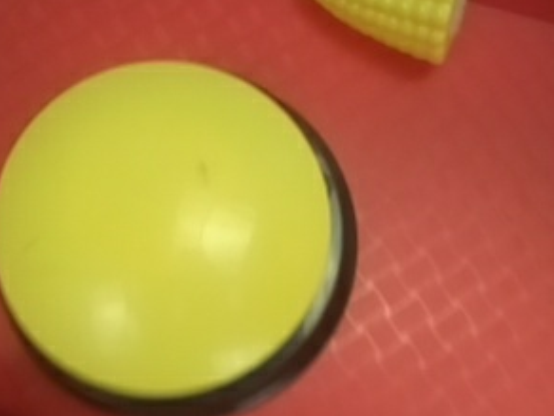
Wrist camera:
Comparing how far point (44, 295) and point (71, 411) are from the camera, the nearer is point (44, 295).
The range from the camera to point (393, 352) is 156 mm.
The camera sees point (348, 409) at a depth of 152 mm.
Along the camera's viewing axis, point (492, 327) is 157 mm out.
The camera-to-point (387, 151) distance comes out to 168 mm.
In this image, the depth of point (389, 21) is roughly 157 mm.
